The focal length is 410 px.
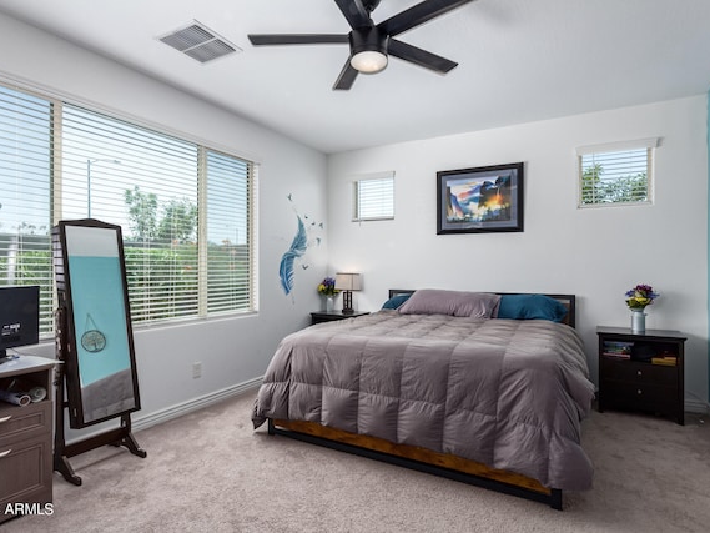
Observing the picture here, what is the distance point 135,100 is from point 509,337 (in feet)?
10.8

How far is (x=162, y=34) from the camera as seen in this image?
2.69m

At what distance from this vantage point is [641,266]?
147 inches

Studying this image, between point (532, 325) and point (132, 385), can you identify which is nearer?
point (132, 385)

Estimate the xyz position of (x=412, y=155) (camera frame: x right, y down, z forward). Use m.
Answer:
(0.70, -1.34, 4.96)

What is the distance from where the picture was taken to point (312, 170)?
527 cm

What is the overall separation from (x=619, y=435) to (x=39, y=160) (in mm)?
4404

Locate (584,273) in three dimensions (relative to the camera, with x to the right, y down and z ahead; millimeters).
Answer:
(2259, 74, 3984)

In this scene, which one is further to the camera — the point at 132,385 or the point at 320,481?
the point at 132,385

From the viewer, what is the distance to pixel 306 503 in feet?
6.96

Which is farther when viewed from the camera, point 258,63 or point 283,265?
point 283,265

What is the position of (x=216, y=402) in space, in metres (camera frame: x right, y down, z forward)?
(-1.26, 1.24, 3.78)

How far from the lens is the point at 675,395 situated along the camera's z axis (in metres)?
3.20

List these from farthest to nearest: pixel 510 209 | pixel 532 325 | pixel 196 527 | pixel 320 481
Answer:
pixel 510 209, pixel 532 325, pixel 320 481, pixel 196 527

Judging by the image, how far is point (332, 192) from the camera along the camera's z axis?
553 cm

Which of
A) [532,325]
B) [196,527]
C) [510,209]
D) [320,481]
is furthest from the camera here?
[510,209]

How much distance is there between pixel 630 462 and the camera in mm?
2531

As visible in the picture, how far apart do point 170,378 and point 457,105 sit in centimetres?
349

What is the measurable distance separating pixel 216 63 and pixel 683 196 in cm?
409

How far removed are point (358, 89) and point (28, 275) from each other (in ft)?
8.99

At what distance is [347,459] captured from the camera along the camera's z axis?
8.53ft

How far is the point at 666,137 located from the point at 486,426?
130 inches

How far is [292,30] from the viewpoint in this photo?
2.66m
